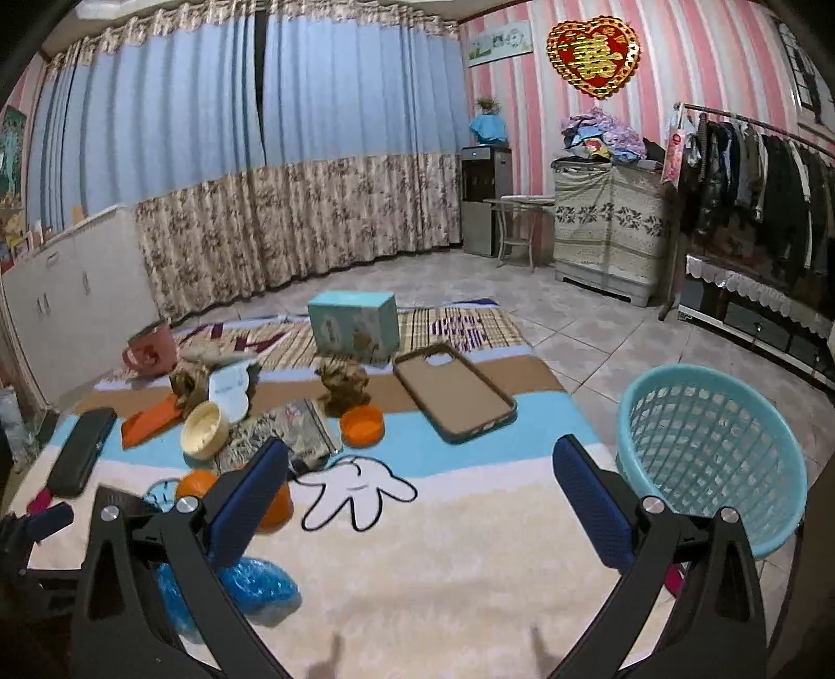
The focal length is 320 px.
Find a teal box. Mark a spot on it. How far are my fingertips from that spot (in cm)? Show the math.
Where the fingertips would meet: pixel (421, 431), depth: about 12.9 cm
Teal box: pixel (355, 324), depth: about 38.3 cm
Forward = object depth - fingertip depth = 38.3 - 12.9 = 25.4 cm
Right of the fingertips: about -7.7 cm
Down from the fingertips: about -5.9 cm
Total distance = sqrt(forward^2 + right^2 + down^2) = sqrt(25.4^2 + (-7.7)^2 + (-5.9)^2) = 27.2 cm
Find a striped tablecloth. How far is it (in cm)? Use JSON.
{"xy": [444, 590], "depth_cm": 14.7}
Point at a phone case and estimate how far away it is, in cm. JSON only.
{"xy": [452, 391], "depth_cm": 31.8}
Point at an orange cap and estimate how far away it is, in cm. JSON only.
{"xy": [363, 425], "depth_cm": 28.3}
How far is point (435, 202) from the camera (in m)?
2.82
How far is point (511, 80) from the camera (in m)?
2.11
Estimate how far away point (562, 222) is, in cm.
194.6
